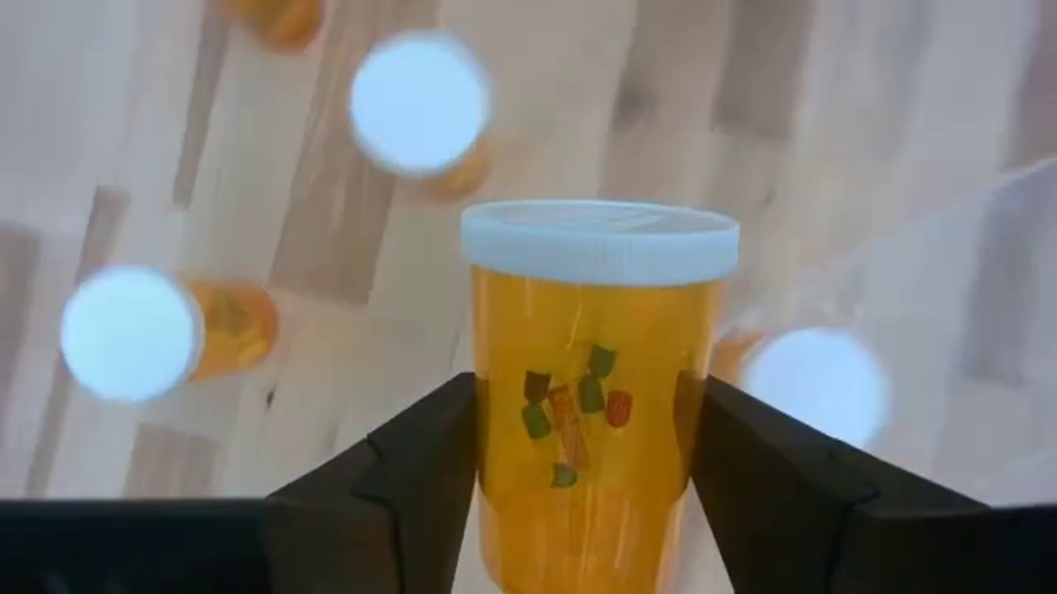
Query: Let's figure out how wide the white cap at 134,330 is.
A) 4.6 centimeters
B) 2.2 centimeters
Result: A)
Query: Camera distance of the white cap at 134,330?
A) 33.1 centimeters
B) 9.4 centimeters
C) 17.6 centimeters
Result: C)
